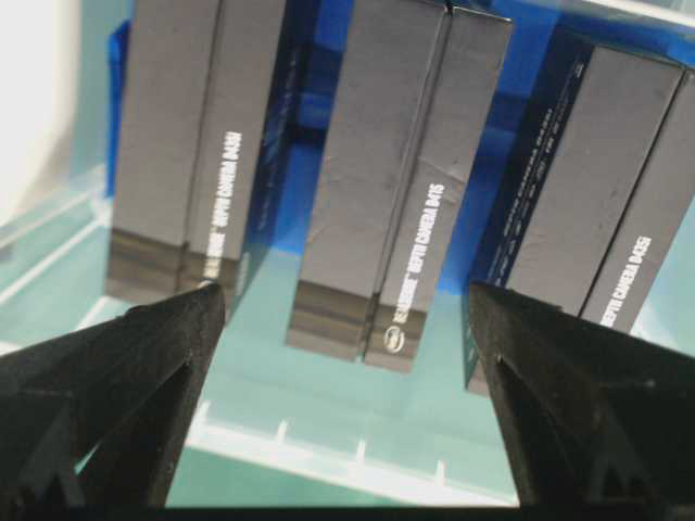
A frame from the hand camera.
does the camera sit more than 50 cm from the surface at (369,323)
Answer: no
does the camera sit more than 58 cm from the surface at (483,261)
Answer: no
does the camera sit more than 10 cm from the surface at (391,350)
Answer: yes
does the camera sit more than 6 cm from the surface at (534,331)
Answer: yes
does the camera sit more than 30 cm from the surface at (519,358)
Answer: no
does the camera sit more than 20 cm from the surface at (535,276)
Answer: yes
